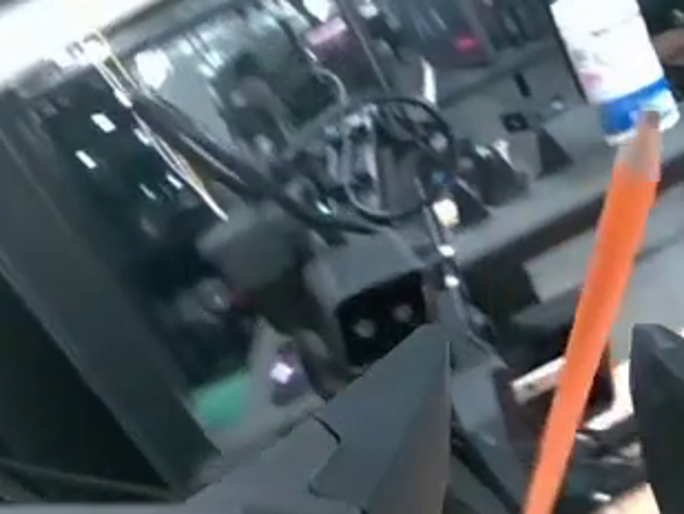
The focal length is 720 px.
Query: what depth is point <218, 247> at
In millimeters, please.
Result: Its depth is about 368 millimeters.
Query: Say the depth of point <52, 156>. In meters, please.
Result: Its depth is about 3.051 meters.
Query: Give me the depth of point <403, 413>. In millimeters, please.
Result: Point <403, 413> sits about 76 millimeters away.
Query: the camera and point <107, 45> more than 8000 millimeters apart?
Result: No.
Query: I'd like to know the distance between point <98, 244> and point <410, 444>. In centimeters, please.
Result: About 308.5 centimeters.
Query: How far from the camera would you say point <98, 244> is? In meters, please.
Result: Somewhere near 3.015 meters.
